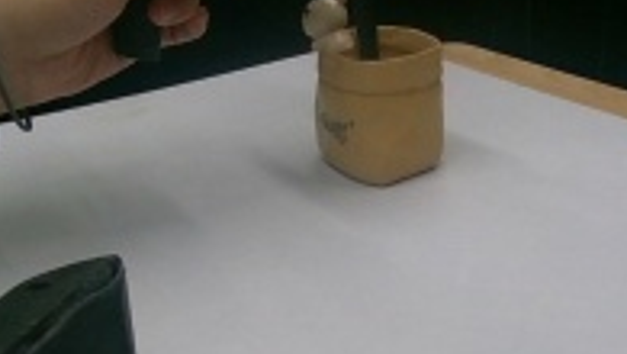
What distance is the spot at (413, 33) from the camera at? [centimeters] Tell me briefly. Seen from the camera, the spot at (413, 33) lies at a depth of 43.2 centimeters.
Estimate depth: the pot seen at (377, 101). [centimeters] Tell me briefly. From the lens, the pot seen at (377, 101) is about 39.9 centimeters away.
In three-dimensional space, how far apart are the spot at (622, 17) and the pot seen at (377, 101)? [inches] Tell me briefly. The straight-line distance between the spot at (622, 17) and the pot seen at (377, 101) is 50.2 inches.
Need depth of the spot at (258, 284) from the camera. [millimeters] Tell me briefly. The distance from the camera to the spot at (258, 284) is 338 millimeters.
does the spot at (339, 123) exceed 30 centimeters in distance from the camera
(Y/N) Y
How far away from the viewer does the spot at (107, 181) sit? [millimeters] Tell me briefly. From the lens, the spot at (107, 181) is about 458 millimeters away.
